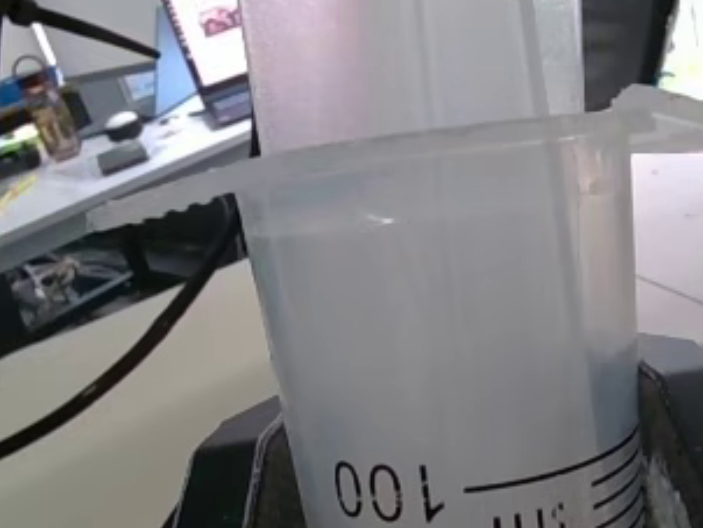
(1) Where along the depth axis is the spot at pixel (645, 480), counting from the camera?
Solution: 3.2 inches
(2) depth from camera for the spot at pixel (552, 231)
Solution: 2.9 inches
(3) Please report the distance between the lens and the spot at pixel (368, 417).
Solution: 2.9 inches
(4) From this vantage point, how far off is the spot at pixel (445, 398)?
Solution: 2.8 inches
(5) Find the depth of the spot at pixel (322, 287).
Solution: 3.0 inches
